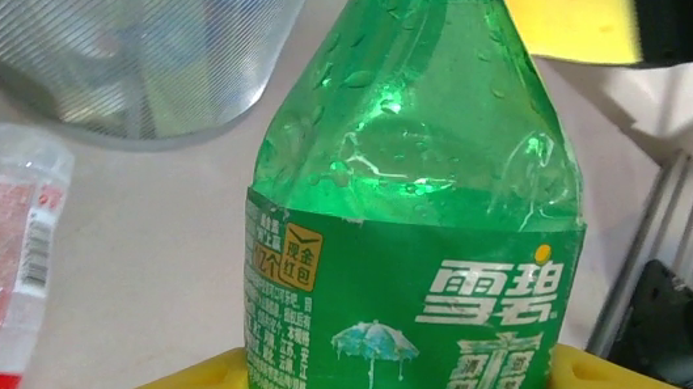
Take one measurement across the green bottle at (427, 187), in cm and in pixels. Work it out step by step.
Physical size ≈ 5.2 cm
Edge pixels: (249, 187), (580, 187)
Size in the image = 580 - 249 = 331 px
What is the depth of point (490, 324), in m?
0.072
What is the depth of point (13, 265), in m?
0.255
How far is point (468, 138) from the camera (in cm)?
7.3
